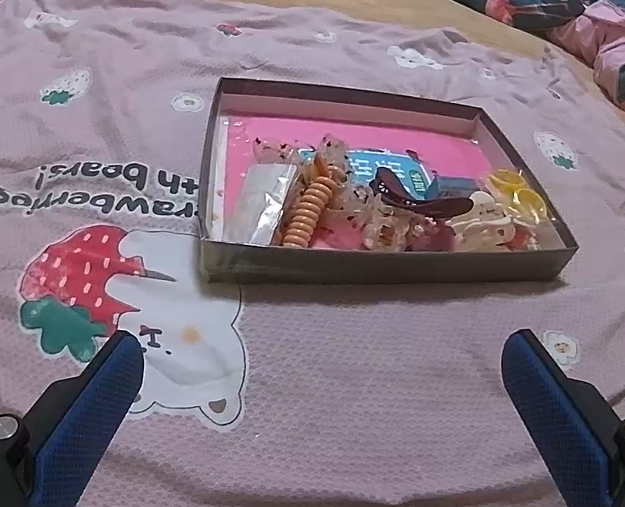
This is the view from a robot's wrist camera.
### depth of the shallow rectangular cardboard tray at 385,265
The depth is 29.3 cm.

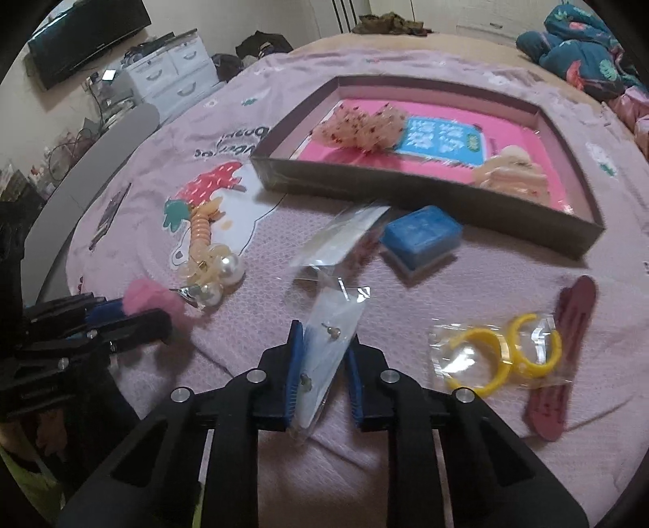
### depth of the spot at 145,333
The depth is 10.8 cm.

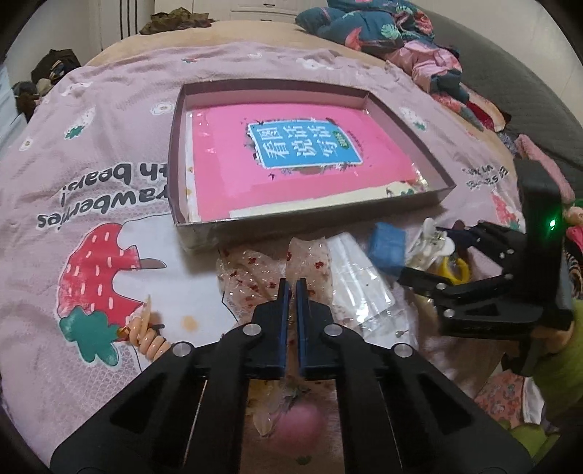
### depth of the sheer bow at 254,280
The depth is 13.8 cm.

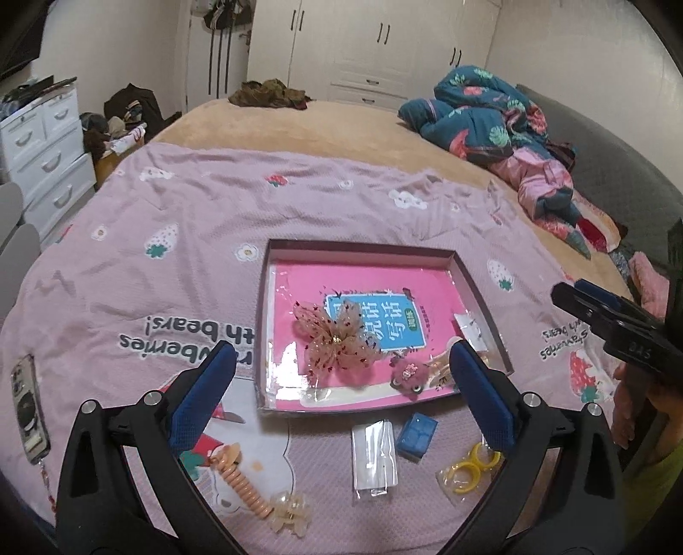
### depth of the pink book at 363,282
The depth is 37.3 cm.

